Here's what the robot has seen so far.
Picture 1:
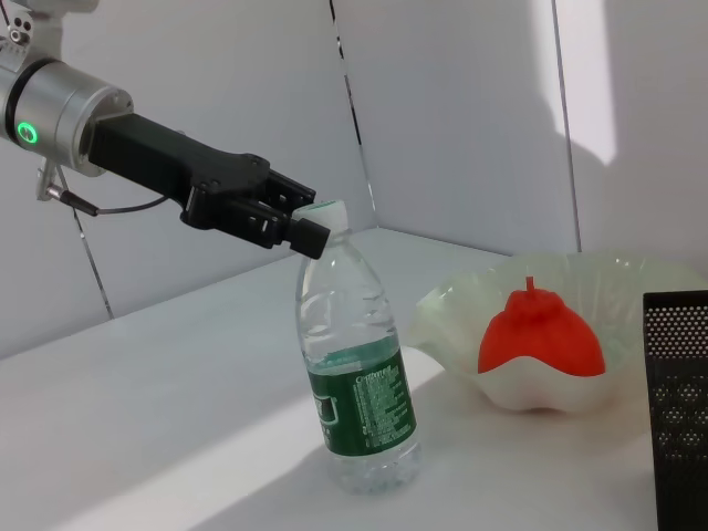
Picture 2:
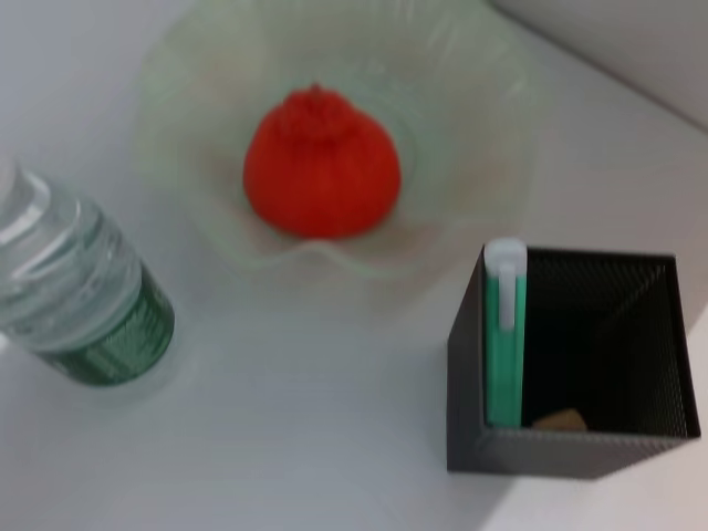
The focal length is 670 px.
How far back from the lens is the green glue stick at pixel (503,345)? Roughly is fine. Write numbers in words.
Twenty-six centimetres.
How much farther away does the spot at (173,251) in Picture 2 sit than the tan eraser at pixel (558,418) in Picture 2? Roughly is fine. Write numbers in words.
Five centimetres.
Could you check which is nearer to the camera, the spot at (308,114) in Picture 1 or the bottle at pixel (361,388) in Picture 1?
The bottle at pixel (361,388) in Picture 1.
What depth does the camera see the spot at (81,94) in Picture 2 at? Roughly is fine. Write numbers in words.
Forty-three centimetres.
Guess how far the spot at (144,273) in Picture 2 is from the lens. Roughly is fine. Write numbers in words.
Twenty-eight centimetres.
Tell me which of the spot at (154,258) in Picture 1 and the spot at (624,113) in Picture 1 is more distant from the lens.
The spot at (154,258) in Picture 1.
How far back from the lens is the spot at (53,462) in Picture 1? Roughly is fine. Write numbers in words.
Fifty-four centimetres.
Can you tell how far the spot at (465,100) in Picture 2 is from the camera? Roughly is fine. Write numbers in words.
Forty centimetres.
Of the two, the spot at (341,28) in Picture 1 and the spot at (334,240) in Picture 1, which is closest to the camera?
The spot at (334,240) in Picture 1.
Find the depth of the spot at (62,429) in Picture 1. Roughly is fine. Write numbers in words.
Fifty-nine centimetres.
